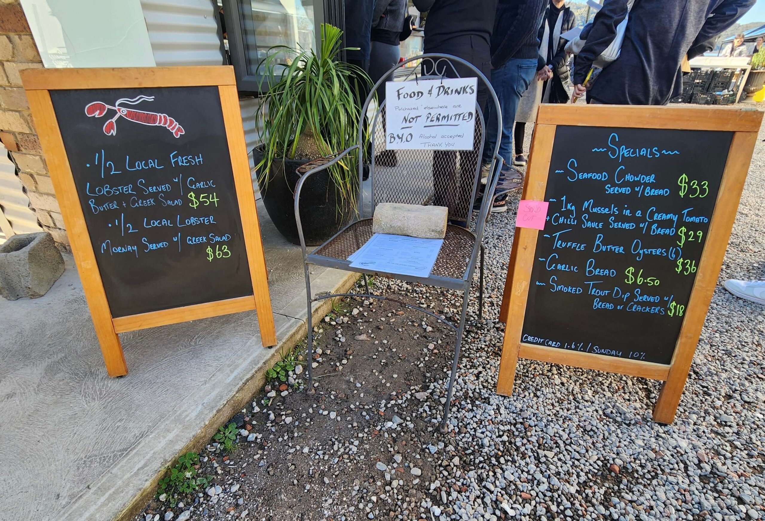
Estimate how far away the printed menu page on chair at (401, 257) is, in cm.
154.9
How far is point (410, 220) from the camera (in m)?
1.75
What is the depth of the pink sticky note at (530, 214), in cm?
137.6
